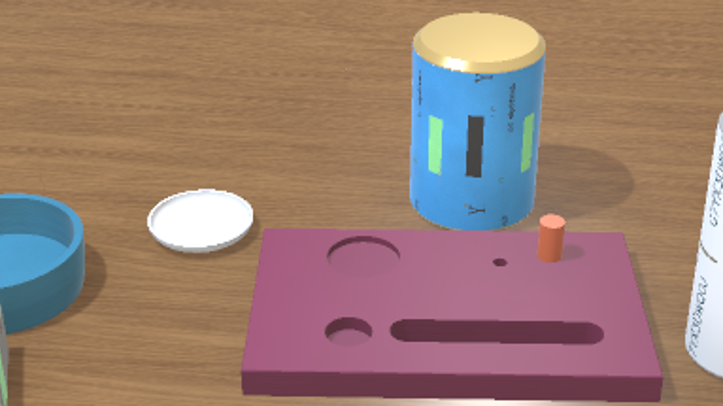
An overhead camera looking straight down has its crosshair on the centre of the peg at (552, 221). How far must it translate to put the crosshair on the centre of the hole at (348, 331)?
13 centimeters
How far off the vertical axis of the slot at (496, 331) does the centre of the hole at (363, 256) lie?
9 centimeters
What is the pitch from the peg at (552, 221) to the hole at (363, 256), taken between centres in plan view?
10 centimeters
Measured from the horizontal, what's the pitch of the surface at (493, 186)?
90°
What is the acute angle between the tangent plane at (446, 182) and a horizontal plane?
90°
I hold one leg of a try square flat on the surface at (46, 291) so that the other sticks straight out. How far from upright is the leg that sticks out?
87°
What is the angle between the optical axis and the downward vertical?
58°
